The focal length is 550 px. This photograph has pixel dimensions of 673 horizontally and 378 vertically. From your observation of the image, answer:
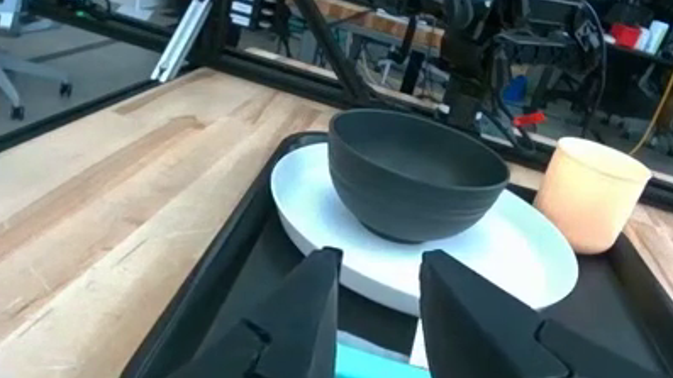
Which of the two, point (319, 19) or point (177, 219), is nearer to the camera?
point (177, 219)

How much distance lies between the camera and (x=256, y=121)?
63.3 centimetres

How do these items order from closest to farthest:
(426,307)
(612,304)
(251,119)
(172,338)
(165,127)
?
(426,307)
(172,338)
(612,304)
(165,127)
(251,119)

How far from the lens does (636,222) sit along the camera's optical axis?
0.634 meters

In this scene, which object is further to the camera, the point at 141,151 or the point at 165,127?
the point at 165,127

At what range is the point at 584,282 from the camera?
1.559ft

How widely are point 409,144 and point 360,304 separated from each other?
7.11 inches

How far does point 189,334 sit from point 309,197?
18.8 centimetres

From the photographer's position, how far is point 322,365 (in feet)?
0.259

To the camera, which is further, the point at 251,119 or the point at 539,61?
the point at 539,61

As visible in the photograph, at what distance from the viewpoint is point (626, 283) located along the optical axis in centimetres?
48.3

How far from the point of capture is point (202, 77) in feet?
2.401

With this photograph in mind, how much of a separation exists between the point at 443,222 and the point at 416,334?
0.293 ft

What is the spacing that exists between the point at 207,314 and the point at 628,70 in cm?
369.0

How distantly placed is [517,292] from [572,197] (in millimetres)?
145

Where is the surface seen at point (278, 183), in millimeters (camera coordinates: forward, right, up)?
(443, -46, 4)

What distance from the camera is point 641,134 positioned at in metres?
3.541

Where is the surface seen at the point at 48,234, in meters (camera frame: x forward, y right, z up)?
(0.358, -0.188, -0.030)

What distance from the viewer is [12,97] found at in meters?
2.254

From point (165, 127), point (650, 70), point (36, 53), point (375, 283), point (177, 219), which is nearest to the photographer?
point (375, 283)

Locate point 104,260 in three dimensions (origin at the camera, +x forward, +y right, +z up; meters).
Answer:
(0.350, -0.148, -0.045)

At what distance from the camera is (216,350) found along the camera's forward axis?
6.7cm

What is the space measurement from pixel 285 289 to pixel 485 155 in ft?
1.347
